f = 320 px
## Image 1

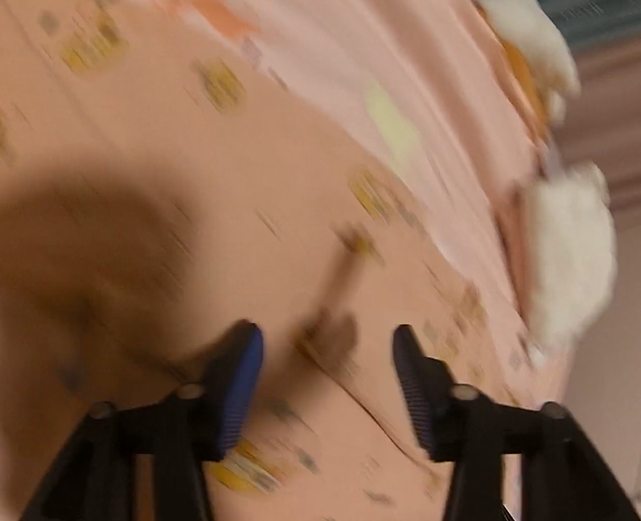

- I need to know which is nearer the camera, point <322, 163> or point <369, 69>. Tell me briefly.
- Point <322, 163>, it seems.
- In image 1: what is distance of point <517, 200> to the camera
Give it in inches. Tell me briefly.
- Roughly 13.2 inches from the viewpoint.
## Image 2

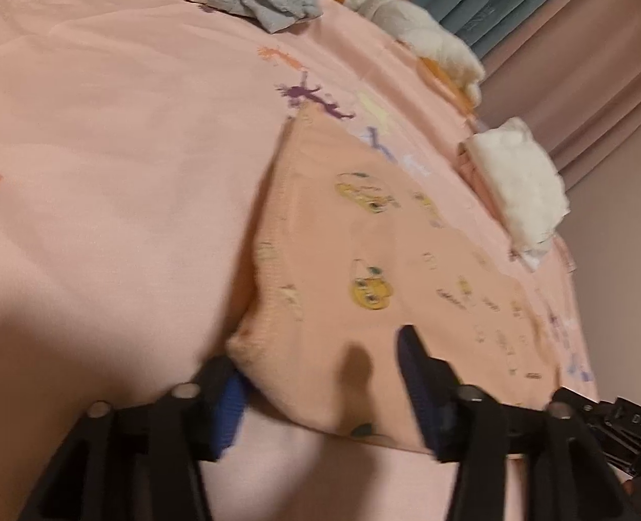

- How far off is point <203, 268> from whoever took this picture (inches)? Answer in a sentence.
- I'd say 4.3 inches.
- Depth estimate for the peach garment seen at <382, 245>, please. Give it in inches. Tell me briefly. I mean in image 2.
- 6.8 inches from the camera.
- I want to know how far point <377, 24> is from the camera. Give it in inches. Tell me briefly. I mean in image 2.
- About 27.3 inches.
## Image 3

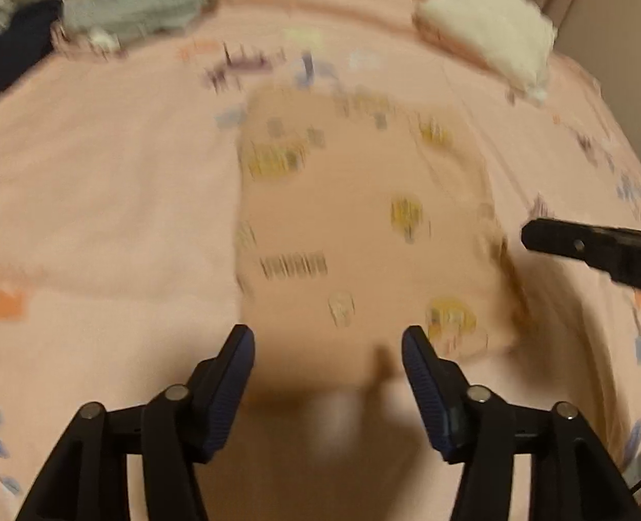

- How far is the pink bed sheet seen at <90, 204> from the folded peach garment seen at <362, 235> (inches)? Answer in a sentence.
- They're about 7.2 inches apart.
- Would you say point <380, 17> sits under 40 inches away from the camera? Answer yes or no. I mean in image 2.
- Yes
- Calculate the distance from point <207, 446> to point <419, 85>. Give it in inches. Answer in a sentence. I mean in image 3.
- It's about 16.5 inches.
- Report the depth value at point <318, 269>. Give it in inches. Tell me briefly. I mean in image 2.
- Approximately 5.4 inches.
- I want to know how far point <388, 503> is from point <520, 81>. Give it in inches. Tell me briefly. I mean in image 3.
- Roughly 24.4 inches.
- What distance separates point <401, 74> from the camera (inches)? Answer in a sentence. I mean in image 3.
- The camera is 14.0 inches from point <401, 74>.
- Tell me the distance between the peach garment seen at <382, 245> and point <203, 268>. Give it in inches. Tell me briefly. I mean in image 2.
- About 4.0 inches.
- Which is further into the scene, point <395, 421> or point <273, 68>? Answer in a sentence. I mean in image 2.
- Point <273, 68> is further.
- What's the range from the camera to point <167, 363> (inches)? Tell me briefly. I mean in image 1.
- 4.0 inches from the camera.
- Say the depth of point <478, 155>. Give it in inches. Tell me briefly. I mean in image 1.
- 12.7 inches or so.
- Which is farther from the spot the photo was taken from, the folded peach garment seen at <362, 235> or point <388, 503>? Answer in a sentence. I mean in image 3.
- The folded peach garment seen at <362, 235> is the farther one.
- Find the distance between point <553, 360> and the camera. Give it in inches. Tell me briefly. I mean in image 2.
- 10.9 inches from the camera.
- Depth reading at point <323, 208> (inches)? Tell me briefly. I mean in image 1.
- Roughly 6.7 inches from the viewpoint.
